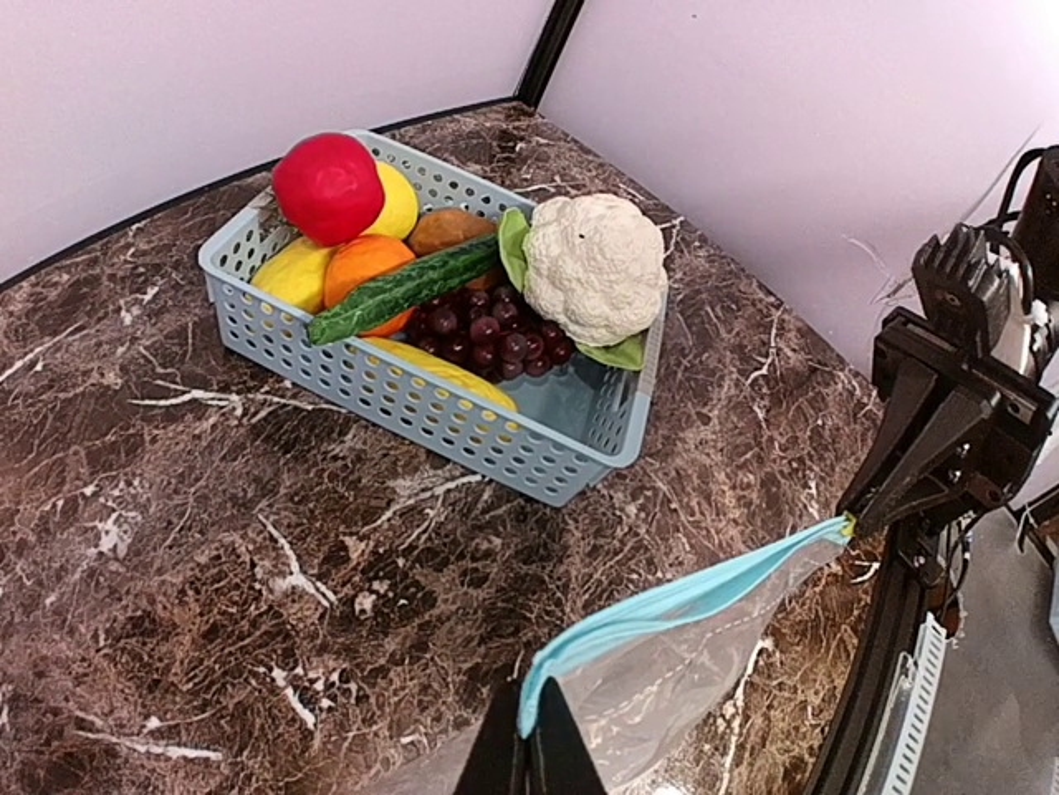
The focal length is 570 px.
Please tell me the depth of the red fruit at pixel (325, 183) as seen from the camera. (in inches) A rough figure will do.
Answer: Its depth is about 13 inches.
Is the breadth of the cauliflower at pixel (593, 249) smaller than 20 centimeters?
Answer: Yes
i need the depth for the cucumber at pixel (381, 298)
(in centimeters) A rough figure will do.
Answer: Roughly 31 centimeters.
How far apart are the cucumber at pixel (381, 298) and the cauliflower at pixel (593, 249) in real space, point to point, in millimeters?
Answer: About 143 millimeters apart.
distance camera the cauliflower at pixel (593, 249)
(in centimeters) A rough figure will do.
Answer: The cauliflower at pixel (593, 249) sits about 36 centimeters away.
